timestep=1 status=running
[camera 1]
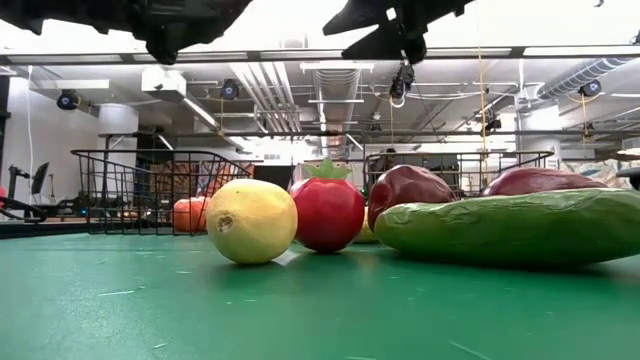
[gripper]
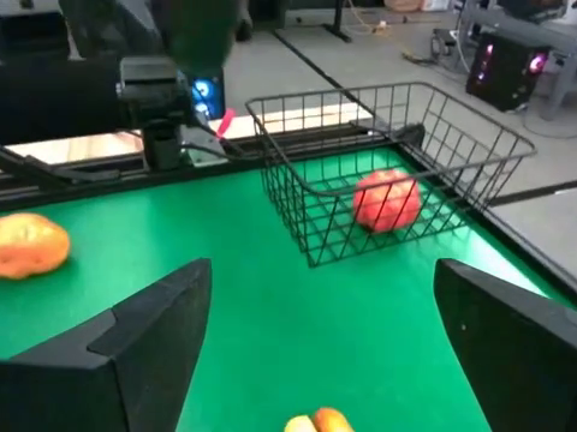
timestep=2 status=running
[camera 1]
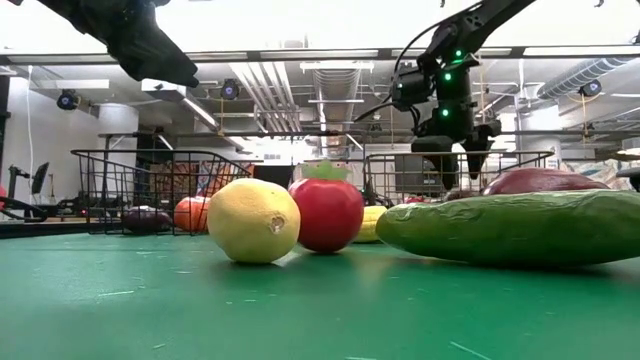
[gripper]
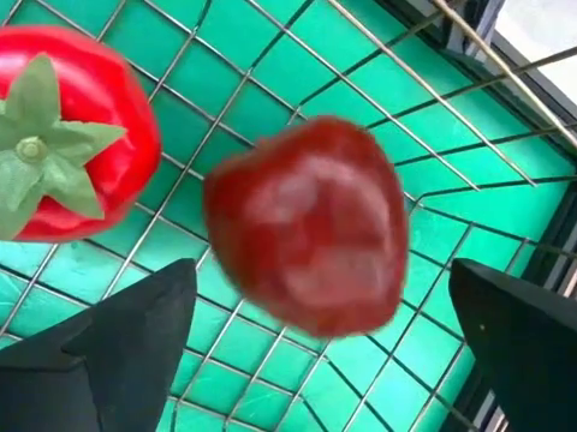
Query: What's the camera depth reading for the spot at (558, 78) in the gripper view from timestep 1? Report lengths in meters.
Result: 2.82 meters
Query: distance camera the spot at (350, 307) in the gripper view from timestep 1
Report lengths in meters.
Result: 0.40 meters
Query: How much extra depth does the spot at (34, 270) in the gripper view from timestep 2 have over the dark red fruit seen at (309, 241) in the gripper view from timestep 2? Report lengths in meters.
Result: 0.04 meters
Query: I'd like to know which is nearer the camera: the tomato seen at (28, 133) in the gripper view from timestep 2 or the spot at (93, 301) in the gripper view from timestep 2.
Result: the tomato seen at (28, 133) in the gripper view from timestep 2
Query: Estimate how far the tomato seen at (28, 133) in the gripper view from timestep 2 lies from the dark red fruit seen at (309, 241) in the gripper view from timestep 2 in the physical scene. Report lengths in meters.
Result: 0.09 meters
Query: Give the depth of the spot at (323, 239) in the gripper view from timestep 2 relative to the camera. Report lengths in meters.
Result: 0.13 meters
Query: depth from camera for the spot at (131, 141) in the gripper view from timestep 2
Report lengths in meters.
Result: 0.12 meters
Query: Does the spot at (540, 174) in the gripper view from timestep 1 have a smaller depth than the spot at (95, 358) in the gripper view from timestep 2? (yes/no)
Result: no
